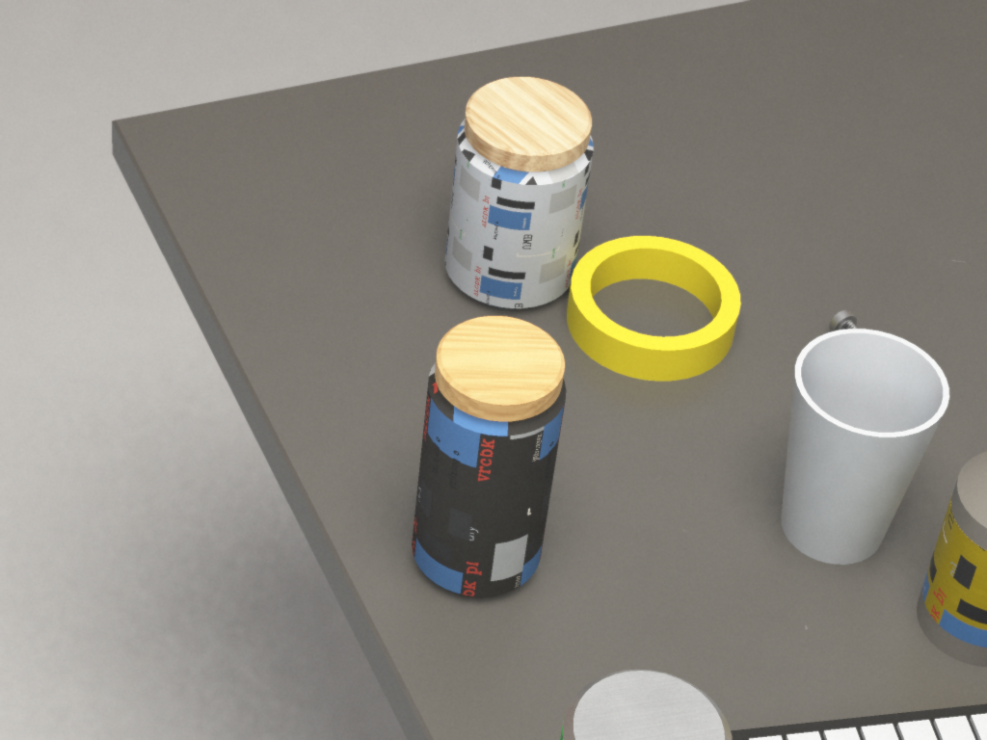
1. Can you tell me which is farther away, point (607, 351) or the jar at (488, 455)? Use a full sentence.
Seen from the camera, of point (607, 351) and the jar at (488, 455) the further one is point (607, 351).
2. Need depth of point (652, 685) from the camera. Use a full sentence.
Relative to the camera, point (652, 685) sits at a depth of 3 ft.
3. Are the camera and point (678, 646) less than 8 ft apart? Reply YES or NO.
YES.
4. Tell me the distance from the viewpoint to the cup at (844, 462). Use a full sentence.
In this image, the depth of the cup at (844, 462) is roughly 4 ft.
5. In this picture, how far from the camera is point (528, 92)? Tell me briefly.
The camera sees point (528, 92) at a depth of 4 ft.
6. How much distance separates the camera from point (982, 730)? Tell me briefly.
The depth of point (982, 730) is 4 ft.
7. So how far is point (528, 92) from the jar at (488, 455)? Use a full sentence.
The actual distance between point (528, 92) and the jar at (488, 455) is close to 1 ft.
